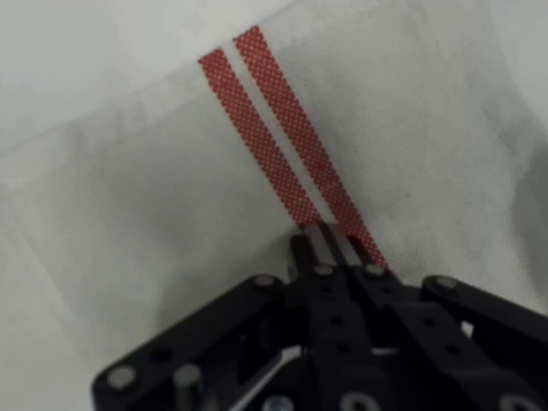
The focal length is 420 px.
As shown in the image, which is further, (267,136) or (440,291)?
(267,136)

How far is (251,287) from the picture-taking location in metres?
0.12

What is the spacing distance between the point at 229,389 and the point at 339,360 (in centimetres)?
3.4

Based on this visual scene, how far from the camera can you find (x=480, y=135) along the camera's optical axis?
168 millimetres

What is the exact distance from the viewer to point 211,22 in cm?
16.4

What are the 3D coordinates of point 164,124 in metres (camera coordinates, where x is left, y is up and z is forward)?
(0.044, 0.032, 0.164)

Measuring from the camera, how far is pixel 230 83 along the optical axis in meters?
0.16

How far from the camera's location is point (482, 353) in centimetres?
9.2

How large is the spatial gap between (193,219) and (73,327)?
7.4 centimetres

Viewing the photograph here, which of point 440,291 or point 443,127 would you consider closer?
point 440,291

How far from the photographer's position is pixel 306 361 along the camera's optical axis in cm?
9.7

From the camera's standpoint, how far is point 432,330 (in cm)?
9.8

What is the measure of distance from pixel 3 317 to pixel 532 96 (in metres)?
0.24

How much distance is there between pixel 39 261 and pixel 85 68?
8.4 cm

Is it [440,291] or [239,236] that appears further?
[239,236]

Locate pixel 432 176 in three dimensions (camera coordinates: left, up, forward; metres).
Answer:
(-0.062, 0.011, 0.169)

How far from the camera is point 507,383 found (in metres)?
0.08

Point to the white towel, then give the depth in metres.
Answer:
(244, 170), 0.168 metres
